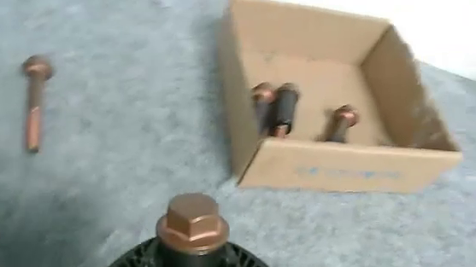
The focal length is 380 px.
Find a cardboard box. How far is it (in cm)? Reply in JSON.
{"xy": [342, 58], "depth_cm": 38.1}
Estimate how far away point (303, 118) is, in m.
0.328
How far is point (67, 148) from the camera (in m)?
0.257
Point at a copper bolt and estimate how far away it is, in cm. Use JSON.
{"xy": [38, 69], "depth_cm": 27.6}
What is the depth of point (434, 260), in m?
0.281
